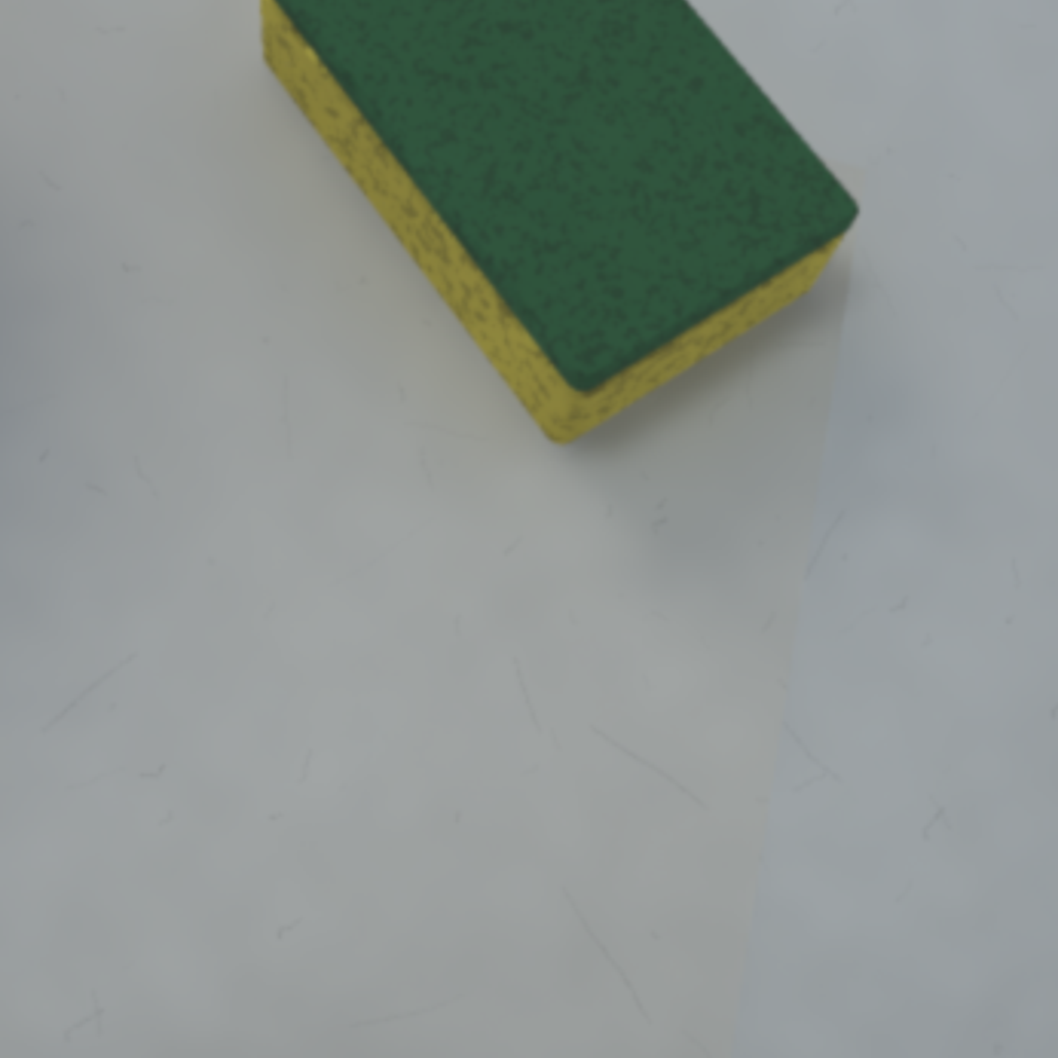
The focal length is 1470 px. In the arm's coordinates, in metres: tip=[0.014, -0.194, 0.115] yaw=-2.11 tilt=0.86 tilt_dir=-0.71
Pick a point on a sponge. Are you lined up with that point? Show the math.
Sponge: pixel (548, 129)
Where the gripper would land if it went straight down: (365, 891)
Gap right in the image ~ 0.027 m
Gap up in the image ~ 0.127 m
Image right, in the arm's axes = (cos(yaw), sin(yaw)) = (cos(-2.11), sin(-2.11)) = (-0.513, -0.858)
Image up, in the arm's axes = (-sin(yaw), cos(yaw)) = (0.858, -0.513)
Move = gap right * image right + gap up * image up = 0.027 * (-0.513, -0.858) + 0.127 * (0.858, -0.513) = (0.095, -0.088) m
Goal = tip + move = (0.014, -0.194) + (0.095, -0.088) = (0.109, -0.282) m
Length of the move = sqrt(0.095**2 + (-0.088)**2) = 0.129 m
Lined up (within 0.02 m)? 0.129 >= 0.02, so no
